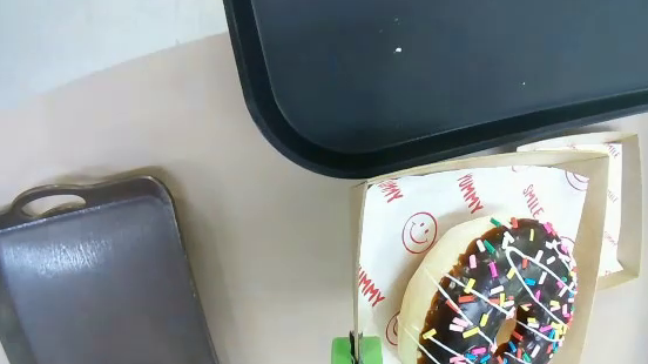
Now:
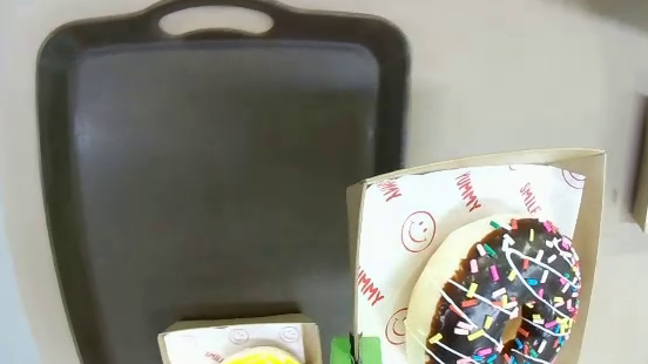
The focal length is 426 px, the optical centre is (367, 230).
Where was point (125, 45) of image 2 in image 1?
[14, 227]
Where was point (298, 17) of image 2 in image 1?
[95, 190]
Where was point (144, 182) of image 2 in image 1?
[52, 321]
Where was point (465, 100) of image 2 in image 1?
[257, 217]
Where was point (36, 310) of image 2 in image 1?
out of view
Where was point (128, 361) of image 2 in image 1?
out of view
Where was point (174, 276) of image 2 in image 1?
out of view
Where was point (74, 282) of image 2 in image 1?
out of view
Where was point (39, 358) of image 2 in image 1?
out of view
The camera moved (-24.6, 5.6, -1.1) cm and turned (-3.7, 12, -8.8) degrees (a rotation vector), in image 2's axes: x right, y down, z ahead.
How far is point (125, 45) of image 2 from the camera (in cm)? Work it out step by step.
Match in image 1: (14, 227)
Lens distortion: too large to triangulate
Estimated depth ≈ 26.5 cm
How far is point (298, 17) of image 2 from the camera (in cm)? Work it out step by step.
Match in image 1: (95, 190)
Lens distortion: too large to triangulate
Estimated depth ≈ 27.6 cm
